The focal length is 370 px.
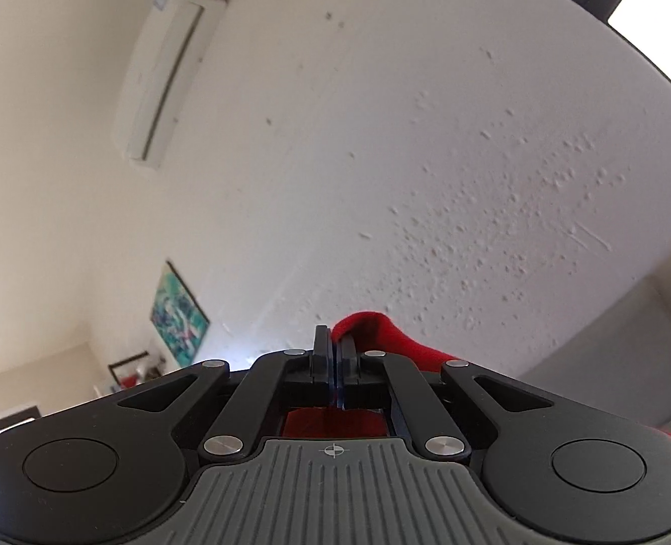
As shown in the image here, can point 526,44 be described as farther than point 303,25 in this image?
No

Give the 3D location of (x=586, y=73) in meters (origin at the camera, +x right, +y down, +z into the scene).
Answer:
(0.181, -0.141, 0.197)

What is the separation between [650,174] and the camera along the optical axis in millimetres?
186

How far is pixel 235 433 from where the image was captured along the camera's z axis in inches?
2.31

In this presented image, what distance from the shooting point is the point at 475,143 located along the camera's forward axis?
0.861 ft

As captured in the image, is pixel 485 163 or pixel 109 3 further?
pixel 109 3

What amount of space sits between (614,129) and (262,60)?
1.227 ft

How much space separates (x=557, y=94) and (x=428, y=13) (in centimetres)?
13.3

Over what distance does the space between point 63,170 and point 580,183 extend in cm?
86.5

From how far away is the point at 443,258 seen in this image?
0.977ft

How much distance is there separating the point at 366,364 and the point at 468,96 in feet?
0.806

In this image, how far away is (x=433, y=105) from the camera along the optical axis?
0.908ft

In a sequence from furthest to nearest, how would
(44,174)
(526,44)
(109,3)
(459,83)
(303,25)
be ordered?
(44,174), (109,3), (303,25), (459,83), (526,44)

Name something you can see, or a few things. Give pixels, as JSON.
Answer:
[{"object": "red garment", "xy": [380, 337]}]

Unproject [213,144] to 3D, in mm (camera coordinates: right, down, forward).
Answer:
(-165, -171, 465)

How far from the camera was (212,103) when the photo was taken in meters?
0.455

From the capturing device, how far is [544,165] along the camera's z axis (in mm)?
233

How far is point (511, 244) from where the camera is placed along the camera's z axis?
0.260m
